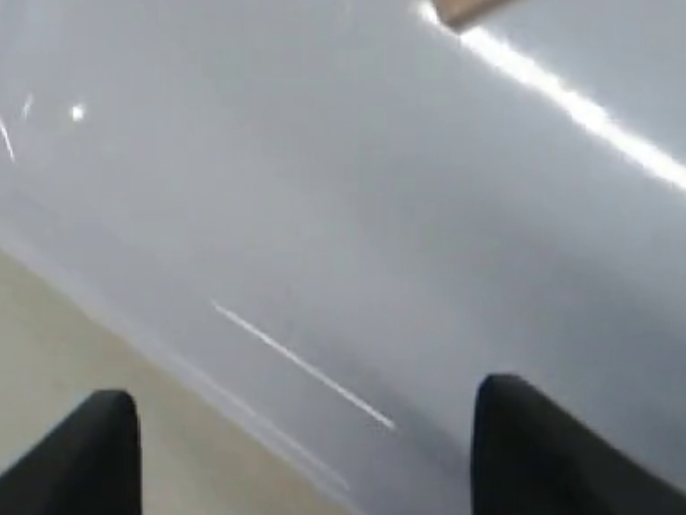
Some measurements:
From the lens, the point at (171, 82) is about 0.214 metres away.
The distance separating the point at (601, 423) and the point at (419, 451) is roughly 0.037 metres.
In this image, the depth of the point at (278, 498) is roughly 0.205 metres.
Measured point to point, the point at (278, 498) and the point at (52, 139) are 0.111 metres apart.
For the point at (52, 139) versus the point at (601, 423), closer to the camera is the point at (601, 423).
